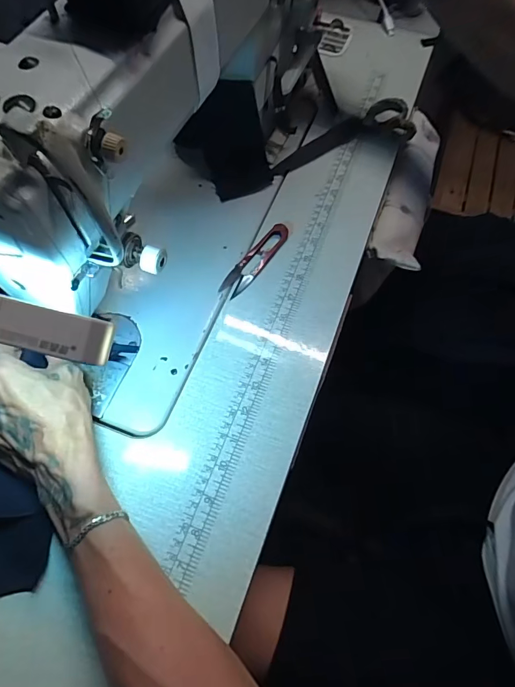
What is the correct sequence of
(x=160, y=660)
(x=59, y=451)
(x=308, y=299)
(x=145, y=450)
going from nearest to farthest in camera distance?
(x=160, y=660) < (x=59, y=451) < (x=145, y=450) < (x=308, y=299)

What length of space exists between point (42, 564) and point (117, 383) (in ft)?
0.49

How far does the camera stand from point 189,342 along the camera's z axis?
40.7cm

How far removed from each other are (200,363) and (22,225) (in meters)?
0.21

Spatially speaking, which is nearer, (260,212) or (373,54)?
(260,212)

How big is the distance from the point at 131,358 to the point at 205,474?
128 mm

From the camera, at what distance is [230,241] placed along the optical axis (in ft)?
1.51

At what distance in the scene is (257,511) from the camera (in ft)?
1.12

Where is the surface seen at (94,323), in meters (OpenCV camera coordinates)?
(-0.081, -0.010, 0.211)

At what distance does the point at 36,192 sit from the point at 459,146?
1.05 meters

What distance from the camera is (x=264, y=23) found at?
39.3 cm

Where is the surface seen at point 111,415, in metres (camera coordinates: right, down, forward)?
(-0.128, 0.063, 0.372)

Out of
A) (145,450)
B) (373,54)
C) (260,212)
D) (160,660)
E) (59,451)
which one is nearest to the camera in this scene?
(160,660)

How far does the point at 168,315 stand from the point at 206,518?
7.48 inches

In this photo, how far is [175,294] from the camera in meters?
0.43

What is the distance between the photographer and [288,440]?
1.202 ft

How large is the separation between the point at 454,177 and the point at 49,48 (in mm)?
948

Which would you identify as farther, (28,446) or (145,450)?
(145,450)

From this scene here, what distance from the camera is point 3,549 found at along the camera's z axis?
0.32 metres

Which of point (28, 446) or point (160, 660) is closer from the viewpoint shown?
point (160, 660)

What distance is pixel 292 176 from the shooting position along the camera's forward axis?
502mm

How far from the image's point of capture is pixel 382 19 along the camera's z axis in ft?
2.09

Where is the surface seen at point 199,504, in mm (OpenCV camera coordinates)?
(-47, 130, 343)
